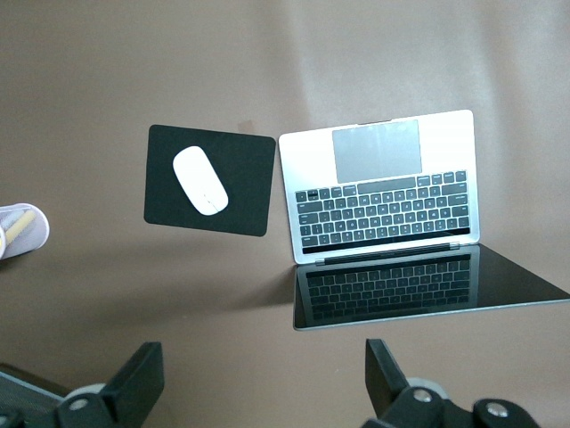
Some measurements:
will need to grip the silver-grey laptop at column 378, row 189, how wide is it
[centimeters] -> 20.9
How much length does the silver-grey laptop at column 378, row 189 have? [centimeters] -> 30.3
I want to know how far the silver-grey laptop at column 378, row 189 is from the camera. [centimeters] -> 55.1
